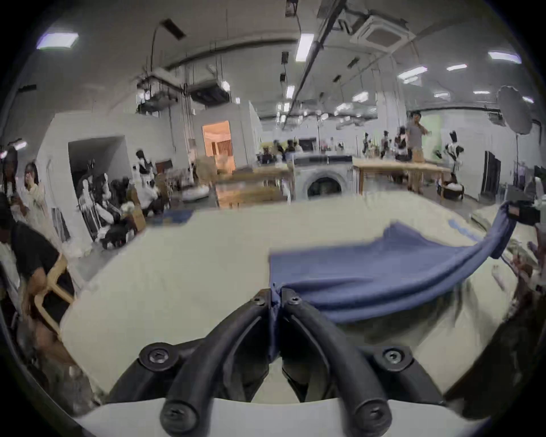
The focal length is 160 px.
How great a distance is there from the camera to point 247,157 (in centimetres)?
594.9

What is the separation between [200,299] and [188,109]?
6887 millimetres

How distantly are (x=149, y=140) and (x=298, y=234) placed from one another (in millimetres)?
5774

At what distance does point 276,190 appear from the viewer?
74.59 inches

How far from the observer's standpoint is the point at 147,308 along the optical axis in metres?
0.315

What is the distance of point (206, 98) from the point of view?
4047 mm

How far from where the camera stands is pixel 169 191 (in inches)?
154.51

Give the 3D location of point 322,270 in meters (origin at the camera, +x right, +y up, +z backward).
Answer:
(0.136, -0.142, -0.419)

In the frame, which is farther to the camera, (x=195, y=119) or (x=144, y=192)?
(x=195, y=119)

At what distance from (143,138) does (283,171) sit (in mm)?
5027

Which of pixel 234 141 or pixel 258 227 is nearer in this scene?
pixel 258 227

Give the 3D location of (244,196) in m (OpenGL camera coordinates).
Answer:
(-0.332, 0.254, -1.812)

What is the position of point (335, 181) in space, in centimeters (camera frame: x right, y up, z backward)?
(60.0, 36.6, -146.0)

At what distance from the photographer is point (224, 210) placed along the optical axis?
1030mm

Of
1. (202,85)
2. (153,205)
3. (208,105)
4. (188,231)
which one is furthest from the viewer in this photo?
(208,105)

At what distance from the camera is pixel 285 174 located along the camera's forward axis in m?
1.539

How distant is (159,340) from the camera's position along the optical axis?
0.775 ft

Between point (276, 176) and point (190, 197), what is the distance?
2.828 meters

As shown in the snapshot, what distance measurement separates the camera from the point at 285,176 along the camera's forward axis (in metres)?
1.564

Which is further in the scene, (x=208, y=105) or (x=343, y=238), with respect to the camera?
(x=208, y=105)

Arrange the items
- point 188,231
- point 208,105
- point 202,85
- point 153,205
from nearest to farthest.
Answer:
point 188,231 → point 153,205 → point 202,85 → point 208,105

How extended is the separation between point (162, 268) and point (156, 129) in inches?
236.98

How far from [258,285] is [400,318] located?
36.3 cm
